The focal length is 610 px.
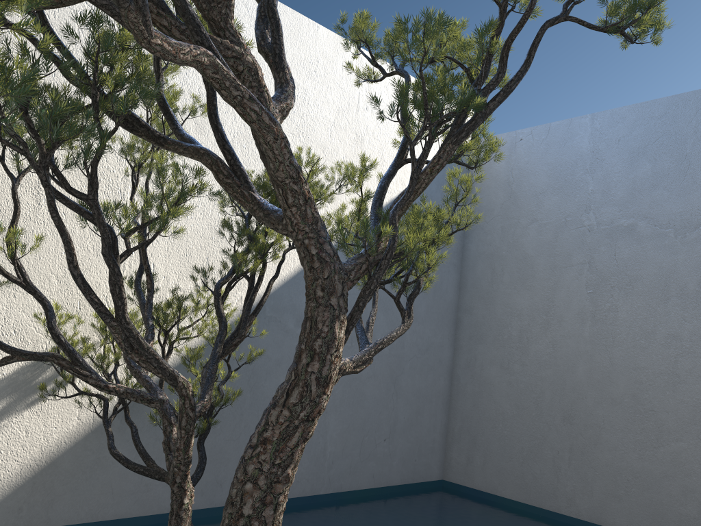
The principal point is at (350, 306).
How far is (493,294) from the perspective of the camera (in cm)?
465

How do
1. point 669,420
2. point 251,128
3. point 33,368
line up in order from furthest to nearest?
1. point 669,420
2. point 33,368
3. point 251,128

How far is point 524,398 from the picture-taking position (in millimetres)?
4350

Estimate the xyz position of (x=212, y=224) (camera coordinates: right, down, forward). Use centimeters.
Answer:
(-77, -46, 338)

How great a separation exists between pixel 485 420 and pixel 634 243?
1646mm

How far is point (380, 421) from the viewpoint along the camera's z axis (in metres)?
4.31

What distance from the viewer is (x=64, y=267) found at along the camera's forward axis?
2851mm

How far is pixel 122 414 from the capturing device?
305 cm

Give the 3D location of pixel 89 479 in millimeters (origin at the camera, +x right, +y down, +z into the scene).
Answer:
(-1272, 838, 2948)

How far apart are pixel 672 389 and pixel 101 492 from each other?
3.26 m

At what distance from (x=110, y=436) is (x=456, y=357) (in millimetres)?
2965

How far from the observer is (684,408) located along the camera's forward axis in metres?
3.58

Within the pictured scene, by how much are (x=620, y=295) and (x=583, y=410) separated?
79 cm

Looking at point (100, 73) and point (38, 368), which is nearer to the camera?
point (100, 73)

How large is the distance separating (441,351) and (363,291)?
10.3ft

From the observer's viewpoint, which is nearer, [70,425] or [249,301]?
[249,301]

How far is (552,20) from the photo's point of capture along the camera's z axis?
182cm

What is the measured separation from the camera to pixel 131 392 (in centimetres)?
203

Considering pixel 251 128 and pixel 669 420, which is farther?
pixel 669 420

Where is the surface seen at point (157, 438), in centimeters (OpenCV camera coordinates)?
(-101, 69, 318)

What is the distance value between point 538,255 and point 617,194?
26.4 inches

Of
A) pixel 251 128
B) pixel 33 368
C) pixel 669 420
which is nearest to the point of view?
pixel 251 128

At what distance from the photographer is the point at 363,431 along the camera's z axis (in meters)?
4.20
